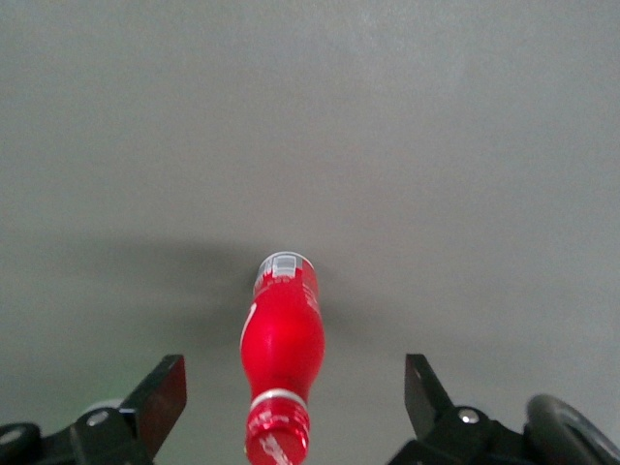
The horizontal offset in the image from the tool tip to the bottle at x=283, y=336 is 0.7 cm left.
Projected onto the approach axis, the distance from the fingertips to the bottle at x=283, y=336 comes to 4.1 cm.
